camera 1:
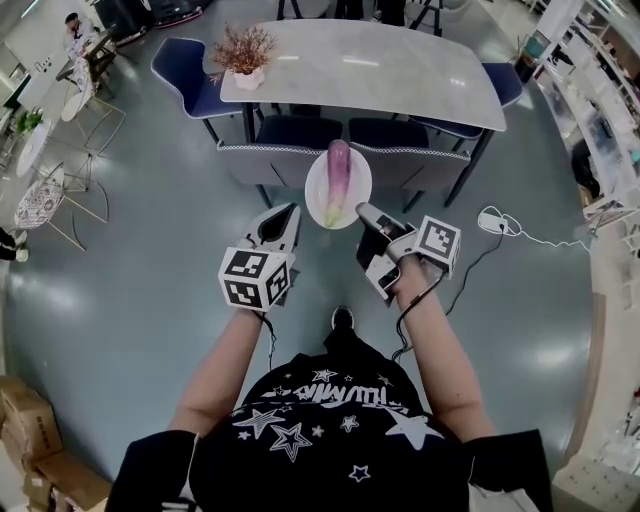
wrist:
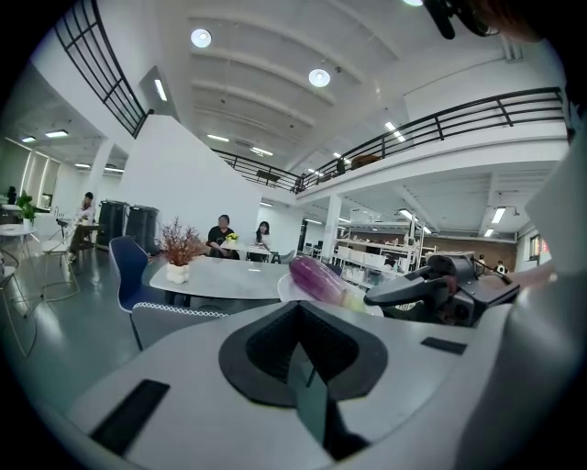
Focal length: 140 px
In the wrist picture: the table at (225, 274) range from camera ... 2.6 feet
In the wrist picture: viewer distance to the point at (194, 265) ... 2.6 feet
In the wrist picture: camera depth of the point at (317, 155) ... 23.4 feet
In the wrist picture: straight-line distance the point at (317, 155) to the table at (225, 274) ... 26.4 feet
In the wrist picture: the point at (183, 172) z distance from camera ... 9.1 feet
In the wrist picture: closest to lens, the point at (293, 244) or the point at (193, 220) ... the point at (193, 220)
